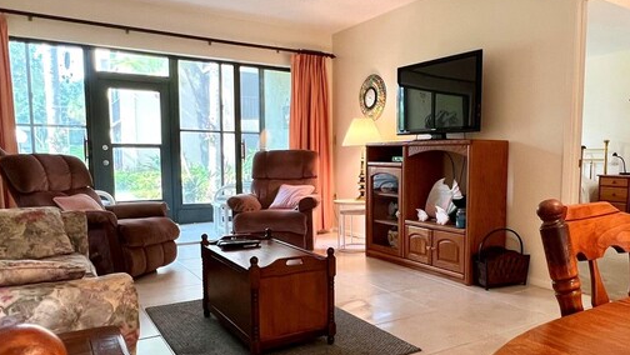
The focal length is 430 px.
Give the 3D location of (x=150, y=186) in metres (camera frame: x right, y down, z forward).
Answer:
(-1.86, 0.10, 4.78)

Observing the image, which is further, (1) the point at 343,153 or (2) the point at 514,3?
(1) the point at 343,153

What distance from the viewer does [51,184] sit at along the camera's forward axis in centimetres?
339

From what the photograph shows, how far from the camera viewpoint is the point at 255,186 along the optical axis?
4582mm

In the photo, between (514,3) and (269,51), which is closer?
(514,3)

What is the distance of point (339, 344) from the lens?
2.22 metres

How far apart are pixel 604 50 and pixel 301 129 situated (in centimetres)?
416

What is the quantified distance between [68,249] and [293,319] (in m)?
1.38

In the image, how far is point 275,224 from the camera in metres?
3.88

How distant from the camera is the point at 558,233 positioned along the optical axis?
0.83m

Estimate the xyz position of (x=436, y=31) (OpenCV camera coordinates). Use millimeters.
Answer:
(1137, -1362, 3960)

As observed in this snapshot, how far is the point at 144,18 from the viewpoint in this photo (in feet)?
14.2

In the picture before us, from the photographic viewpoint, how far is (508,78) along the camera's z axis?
11.1 ft

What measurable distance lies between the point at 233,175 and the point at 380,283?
2.59 metres

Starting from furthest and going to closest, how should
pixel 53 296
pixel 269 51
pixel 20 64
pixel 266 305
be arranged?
1. pixel 269 51
2. pixel 20 64
3. pixel 266 305
4. pixel 53 296

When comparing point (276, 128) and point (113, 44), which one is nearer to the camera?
point (113, 44)

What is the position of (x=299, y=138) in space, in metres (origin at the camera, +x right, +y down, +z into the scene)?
(-0.19, -0.48, 5.21)

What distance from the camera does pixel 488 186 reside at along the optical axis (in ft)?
10.7

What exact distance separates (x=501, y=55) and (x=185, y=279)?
3.10 meters

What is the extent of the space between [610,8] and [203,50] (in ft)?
13.3

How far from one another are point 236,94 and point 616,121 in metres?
5.09

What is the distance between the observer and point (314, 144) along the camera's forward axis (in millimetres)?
5285

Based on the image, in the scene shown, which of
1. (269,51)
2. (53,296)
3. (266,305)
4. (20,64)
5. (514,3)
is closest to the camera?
(53,296)
